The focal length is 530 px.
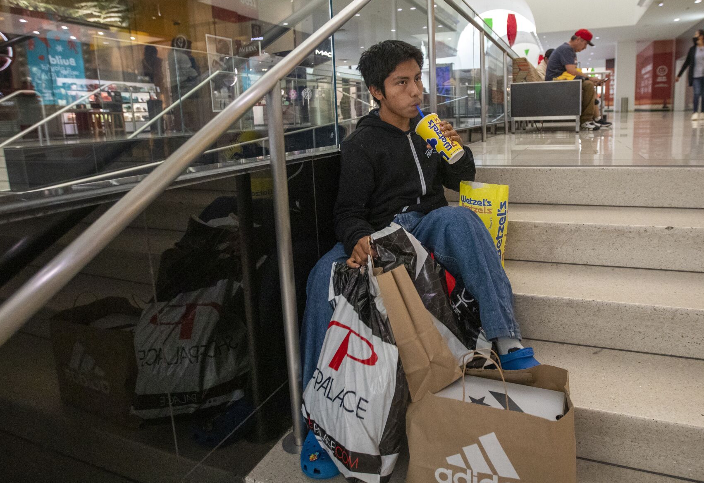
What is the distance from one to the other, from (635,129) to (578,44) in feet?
4.66

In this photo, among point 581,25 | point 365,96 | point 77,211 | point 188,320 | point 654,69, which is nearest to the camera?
point 77,211

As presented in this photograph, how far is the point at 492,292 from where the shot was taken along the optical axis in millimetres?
1488

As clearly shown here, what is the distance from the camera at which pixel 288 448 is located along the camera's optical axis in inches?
59.3

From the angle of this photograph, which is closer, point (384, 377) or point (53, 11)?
point (384, 377)

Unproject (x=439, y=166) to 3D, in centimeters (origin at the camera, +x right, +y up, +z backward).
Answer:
(33, 29, -199)

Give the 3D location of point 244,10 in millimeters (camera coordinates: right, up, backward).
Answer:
(-458, 989, -2275)

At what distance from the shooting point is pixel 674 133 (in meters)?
4.77

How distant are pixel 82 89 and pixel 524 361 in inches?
58.6

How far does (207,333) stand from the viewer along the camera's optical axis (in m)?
1.27

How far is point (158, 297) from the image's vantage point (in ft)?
3.78

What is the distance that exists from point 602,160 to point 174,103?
2.12 meters

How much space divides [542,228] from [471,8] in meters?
3.07

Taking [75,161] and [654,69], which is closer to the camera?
[75,161]

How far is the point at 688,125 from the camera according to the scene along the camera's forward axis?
6.34 metres

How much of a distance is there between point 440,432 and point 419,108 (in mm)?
1128

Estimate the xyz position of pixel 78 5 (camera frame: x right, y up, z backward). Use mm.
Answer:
(-939, 810, -1847)

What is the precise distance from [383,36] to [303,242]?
4.63ft

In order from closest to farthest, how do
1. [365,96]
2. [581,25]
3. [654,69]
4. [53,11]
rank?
1. [53,11]
2. [365,96]
3. [581,25]
4. [654,69]

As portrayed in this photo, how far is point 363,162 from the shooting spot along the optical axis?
1723mm

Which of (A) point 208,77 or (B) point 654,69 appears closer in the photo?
(A) point 208,77

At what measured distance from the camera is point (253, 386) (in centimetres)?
143

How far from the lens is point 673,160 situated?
8.06ft
